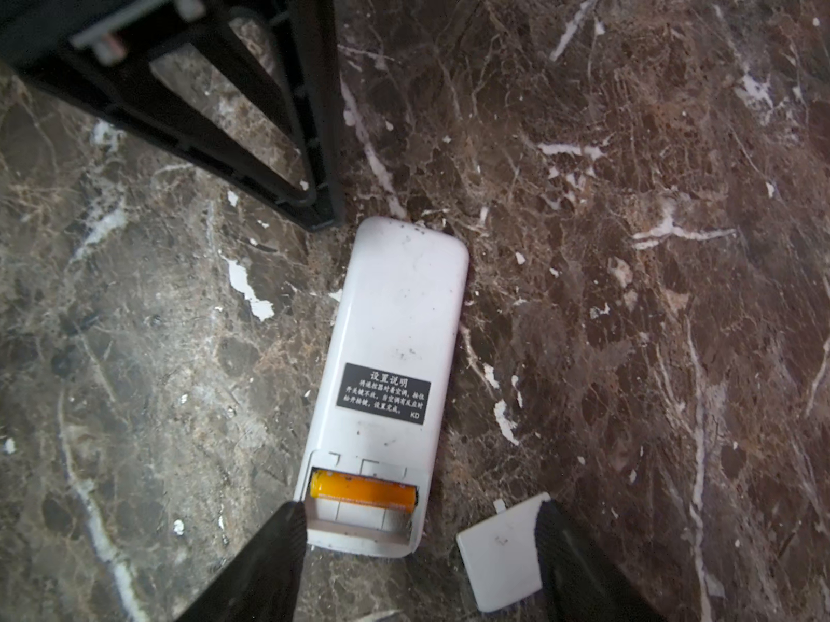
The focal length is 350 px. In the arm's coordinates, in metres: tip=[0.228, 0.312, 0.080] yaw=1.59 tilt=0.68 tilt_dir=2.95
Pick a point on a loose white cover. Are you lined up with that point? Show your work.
Loose white cover: at (500, 555)
Spot straight below the gripper: (394, 478)
Offset right in the picture: about 0.050 m
Offset up in the picture: about -0.035 m
Picture right, in the arm's axes = (cos(yaw), sin(yaw)) = (cos(1.59), sin(1.59)) = (-0.019, 1.000)
Picture up, in the arm's axes = (-sin(yaw), cos(yaw)) = (-1.000, -0.019)
Move = offset right * picture right + offset up * picture up = 0.050 * (-0.019, 1.000) + (-0.035) * (-1.000, -0.019) = (0.034, 0.051) m
Target = tip + move = (0.228, 0.312) + (0.034, 0.051) = (0.262, 0.363) m
Distance to move = sqrt(0.034^2 + 0.051^2) = 0.061 m
Lined up (within 0.02 m)? 0.061 >= 0.02, so no
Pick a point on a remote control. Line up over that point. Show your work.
Remote control: at (395, 333)
Spot straight below the gripper: (394, 478)
Offset right in the picture: about 0.000 m
Offset up in the picture: about 0.056 m
Picture right, in the arm's axes = (cos(yaw), sin(yaw)) = (cos(1.59), sin(1.59)) = (-0.019, 1.000)
Picture up, in the arm's axes = (-sin(yaw), cos(yaw)) = (-1.000, -0.019)
Move = offset right * picture right + offset up * picture up = 0.000 * (-0.019, 1.000) + 0.056 * (-1.000, -0.019) = (-0.056, -0.001) m
Target = tip + move = (0.228, 0.312) + (-0.056, -0.001) = (0.172, 0.311) m
Distance to move = sqrt((-0.056)^2 + (-0.001)^2) = 0.056 m
Lined up already (within 0.02 m)? 0.056 >= 0.02, so no
